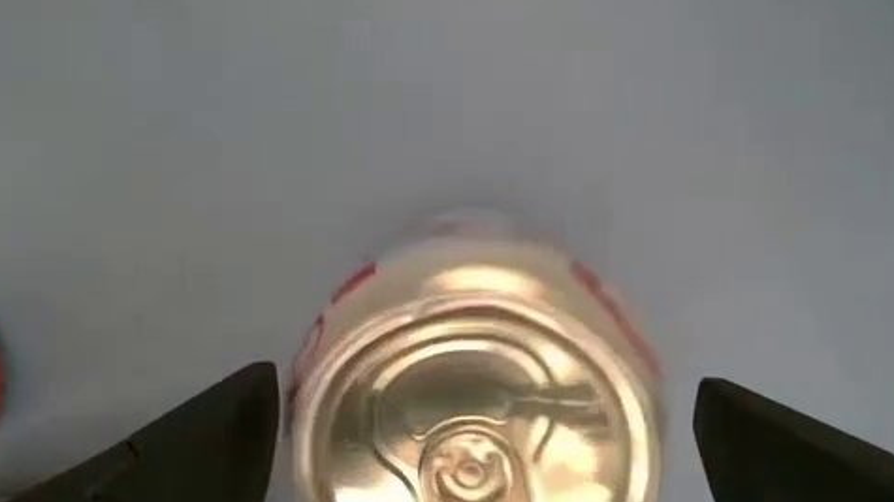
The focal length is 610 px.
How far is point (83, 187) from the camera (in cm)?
22.5
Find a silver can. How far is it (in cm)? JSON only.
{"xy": [477, 380], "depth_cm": 9.6}
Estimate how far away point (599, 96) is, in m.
0.21
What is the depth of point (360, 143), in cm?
21.8
